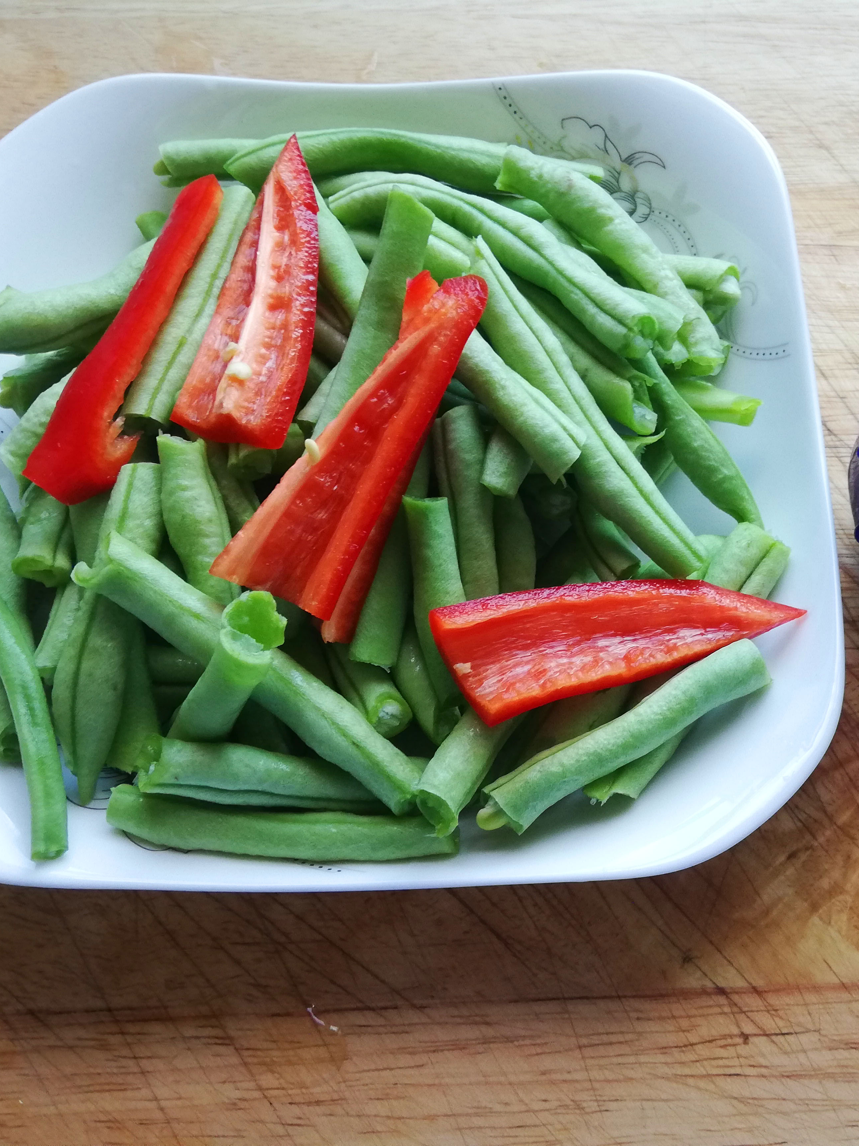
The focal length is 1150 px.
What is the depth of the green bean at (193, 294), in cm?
23.5
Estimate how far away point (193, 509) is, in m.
0.218
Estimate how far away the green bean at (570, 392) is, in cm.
23.0
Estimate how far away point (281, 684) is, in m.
0.209
